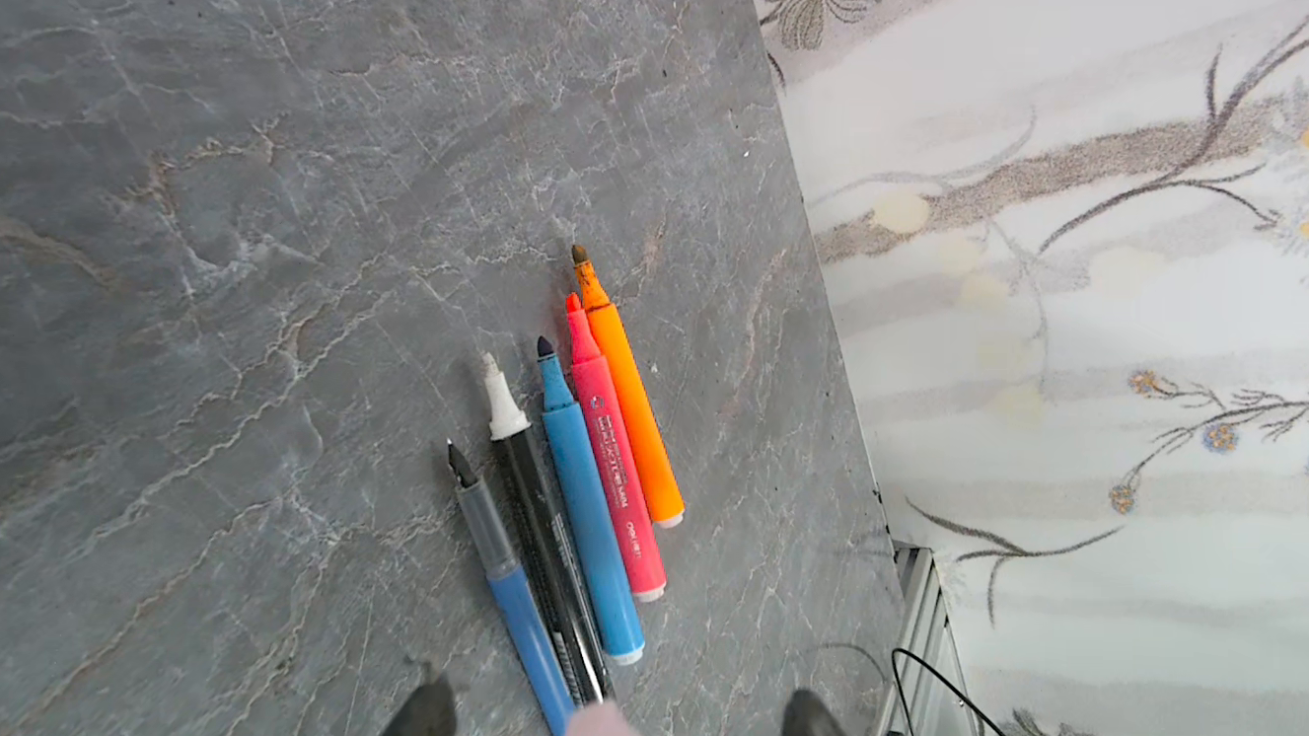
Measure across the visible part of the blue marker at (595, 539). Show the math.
Physical size ≈ 12.1 cm
Opposite edges: (540, 337), (629, 663)
Size in pixels = sqrt((629 - 540)^2 + (663 - 337)^2) = 338 px
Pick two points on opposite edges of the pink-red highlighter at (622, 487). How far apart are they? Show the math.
Physical size ≈ 12.1 cm
Opposite edges: (569, 296), (654, 599)
Size in pixels = sqrt((654 - 569)^2 + (599 - 296)^2) = 315 px
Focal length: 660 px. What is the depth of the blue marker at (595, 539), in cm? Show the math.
Distance from the camera = focal length * physical size / size in pixels = 660 * 12.1 / 338 = 23.6 cm
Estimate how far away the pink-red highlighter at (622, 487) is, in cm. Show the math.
Distance from the camera = focal length * physical size / size in pixels = 660 * 12.1 / 315 = 25.4 cm
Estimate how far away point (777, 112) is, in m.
0.520
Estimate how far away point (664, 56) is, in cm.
38.3
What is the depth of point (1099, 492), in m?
0.573
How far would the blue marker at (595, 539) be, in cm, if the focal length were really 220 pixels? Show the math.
Distance from the camera = focal length * physical size / size in pixels = 220 * 12.1 / 338 = 7.9 cm
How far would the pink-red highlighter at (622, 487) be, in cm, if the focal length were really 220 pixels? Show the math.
Distance from the camera = focal length * physical size / size in pixels = 220 * 12.1 / 315 = 8.5 cm
